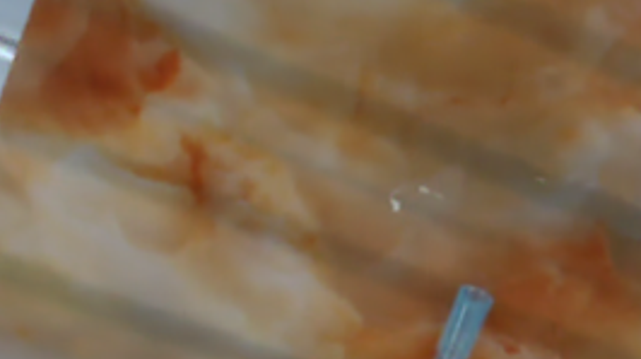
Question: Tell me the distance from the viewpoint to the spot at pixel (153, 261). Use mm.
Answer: The camera sees the spot at pixel (153, 261) at a depth of 308 millimeters.

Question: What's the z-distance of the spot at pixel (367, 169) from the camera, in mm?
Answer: In camera coordinates, the spot at pixel (367, 169) has a depth of 289 millimeters.

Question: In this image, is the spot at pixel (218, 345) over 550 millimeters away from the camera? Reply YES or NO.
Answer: NO

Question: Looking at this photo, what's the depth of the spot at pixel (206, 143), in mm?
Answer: The spot at pixel (206, 143) is at a depth of 292 millimeters.

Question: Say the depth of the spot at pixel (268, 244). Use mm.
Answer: The camera is separated from the spot at pixel (268, 244) by 302 millimeters.

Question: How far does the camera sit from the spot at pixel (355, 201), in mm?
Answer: The z-distance from the camera to the spot at pixel (355, 201) is 293 millimeters.

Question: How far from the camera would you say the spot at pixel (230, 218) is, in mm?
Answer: The distance from the camera to the spot at pixel (230, 218) is 300 millimeters.

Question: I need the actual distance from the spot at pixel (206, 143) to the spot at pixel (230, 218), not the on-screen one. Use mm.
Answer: Straight-line distance, the spot at pixel (206, 143) to the spot at pixel (230, 218): 22 millimeters.

